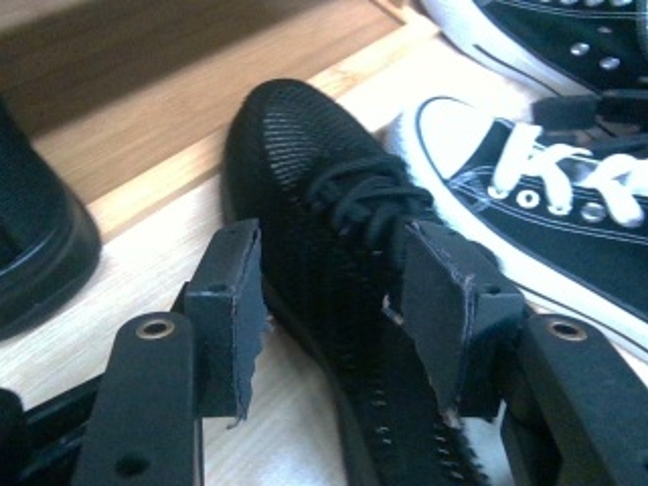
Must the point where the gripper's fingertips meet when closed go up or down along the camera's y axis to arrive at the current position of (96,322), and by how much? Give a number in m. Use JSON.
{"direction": "down", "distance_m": 0.031}

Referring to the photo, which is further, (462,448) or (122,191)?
(122,191)

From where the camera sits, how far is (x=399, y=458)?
144 millimetres

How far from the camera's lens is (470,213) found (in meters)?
0.244

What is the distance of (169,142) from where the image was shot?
0.857ft

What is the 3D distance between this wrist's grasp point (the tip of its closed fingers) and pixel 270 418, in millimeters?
122

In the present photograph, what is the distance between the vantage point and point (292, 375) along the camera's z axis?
0.217 metres

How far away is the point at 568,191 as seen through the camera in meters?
0.240

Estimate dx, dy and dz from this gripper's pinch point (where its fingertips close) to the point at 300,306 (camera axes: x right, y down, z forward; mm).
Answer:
(-12, 21, 80)

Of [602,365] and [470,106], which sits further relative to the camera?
[470,106]

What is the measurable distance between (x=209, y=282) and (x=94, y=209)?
0.609 ft

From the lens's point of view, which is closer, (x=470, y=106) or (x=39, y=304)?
(x=39, y=304)

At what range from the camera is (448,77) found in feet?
1.129

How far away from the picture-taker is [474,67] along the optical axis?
35.8 centimetres

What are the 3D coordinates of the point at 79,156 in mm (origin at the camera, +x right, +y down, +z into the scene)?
(-141, -50, 244)

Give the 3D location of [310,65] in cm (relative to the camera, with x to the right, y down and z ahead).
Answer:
(-1.0, -12.8, 31.7)

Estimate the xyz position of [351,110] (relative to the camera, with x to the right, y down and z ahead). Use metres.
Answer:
(0.018, -0.092, 0.306)

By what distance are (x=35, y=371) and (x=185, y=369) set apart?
17.5 cm

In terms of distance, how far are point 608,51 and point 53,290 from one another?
37.3 cm

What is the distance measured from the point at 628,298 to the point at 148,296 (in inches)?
9.83

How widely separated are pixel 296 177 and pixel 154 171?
10.0 centimetres

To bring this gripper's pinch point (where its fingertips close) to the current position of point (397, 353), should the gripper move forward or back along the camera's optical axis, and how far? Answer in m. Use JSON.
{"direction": "forward", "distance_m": 0.036}

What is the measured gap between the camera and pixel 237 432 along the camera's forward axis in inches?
7.85

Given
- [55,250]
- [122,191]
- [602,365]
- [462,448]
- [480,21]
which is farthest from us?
[480,21]

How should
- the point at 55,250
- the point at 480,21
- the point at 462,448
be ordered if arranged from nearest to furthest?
the point at 462,448, the point at 55,250, the point at 480,21

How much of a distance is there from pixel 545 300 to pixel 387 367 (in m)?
0.140

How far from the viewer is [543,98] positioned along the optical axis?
333 mm
